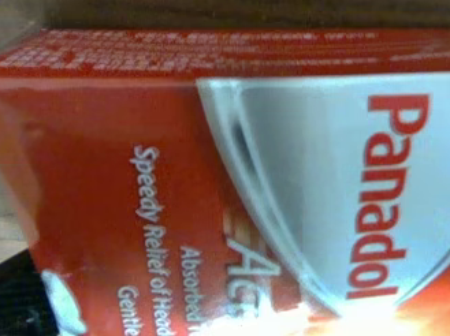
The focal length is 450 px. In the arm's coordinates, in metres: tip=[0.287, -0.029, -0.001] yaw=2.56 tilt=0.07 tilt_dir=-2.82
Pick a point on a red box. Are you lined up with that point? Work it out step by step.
Red box: pixel (275, 180)
Going straight down, the gripper lands at: (254, 221)
Gap right in the image ~ 0.002 m
Gap up in the image ~ 0.034 m
Image right, in the arm's axes = (cos(yaw), sin(yaw)) = (cos(2.56), sin(2.56)) = (-0.836, 0.549)
Image up, in the arm's axes = (-sin(yaw), cos(yaw)) = (-0.549, -0.836)
Move = gap right * image right + gap up * image up = 0.002 * (-0.836, 0.549) + 0.034 * (-0.549, -0.836) = (-0.020, -0.027) m
Goal = tip + move = (0.287, -0.029) + (-0.020, -0.027) = (0.267, -0.056) m
Length of the move = sqrt((-0.020)**2 + (-0.027)**2) = 0.034 m
Lined up (within 0.02 m)? 0.034 >= 0.02, so no
